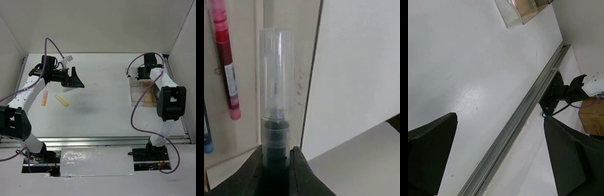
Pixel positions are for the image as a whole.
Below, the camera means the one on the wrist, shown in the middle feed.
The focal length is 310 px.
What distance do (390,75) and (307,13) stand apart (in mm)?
175

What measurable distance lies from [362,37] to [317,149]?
158mm

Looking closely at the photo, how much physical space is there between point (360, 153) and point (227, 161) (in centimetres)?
24.4

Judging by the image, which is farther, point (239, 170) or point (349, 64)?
point (349, 64)

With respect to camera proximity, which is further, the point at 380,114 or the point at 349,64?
the point at 380,114

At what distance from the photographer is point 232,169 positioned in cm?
30.0

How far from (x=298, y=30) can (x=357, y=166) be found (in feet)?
0.909

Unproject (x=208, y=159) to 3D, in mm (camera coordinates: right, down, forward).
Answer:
(-86, 56, 277)

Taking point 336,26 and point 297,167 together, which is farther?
point 336,26

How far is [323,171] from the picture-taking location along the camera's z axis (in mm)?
443

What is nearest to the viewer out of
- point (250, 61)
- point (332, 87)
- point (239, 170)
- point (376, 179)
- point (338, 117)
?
point (239, 170)

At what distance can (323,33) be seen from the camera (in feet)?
0.867

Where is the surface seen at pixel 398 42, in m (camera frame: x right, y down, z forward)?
(0.104, -0.059, 0.340)

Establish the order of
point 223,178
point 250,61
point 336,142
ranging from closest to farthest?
point 250,61 → point 223,178 → point 336,142

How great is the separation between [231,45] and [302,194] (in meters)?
0.154

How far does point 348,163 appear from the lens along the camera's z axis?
459 millimetres

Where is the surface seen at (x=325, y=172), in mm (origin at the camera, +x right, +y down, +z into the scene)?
(34, 107, 444)

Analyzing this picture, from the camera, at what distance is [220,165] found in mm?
292

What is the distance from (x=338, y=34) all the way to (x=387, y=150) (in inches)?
10.55

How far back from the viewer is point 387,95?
40.7 cm

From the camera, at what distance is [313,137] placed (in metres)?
0.364

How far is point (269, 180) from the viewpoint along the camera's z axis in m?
0.109

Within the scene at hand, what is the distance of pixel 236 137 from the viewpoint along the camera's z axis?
0.281 m
